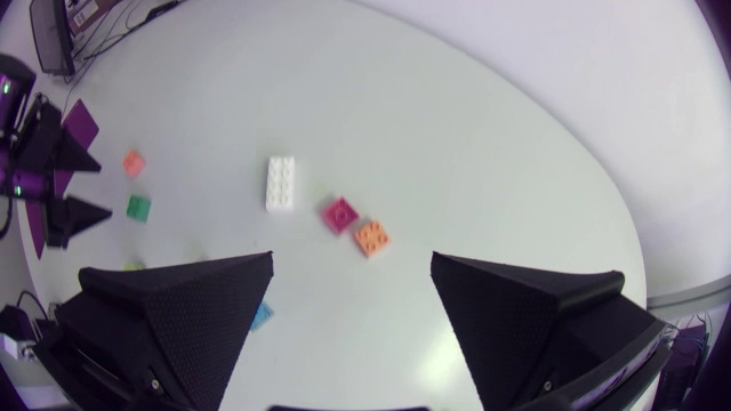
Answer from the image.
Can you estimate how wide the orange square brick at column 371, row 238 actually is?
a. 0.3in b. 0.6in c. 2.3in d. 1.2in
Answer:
d. 1.2in
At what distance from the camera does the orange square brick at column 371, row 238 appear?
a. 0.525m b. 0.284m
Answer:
b. 0.284m
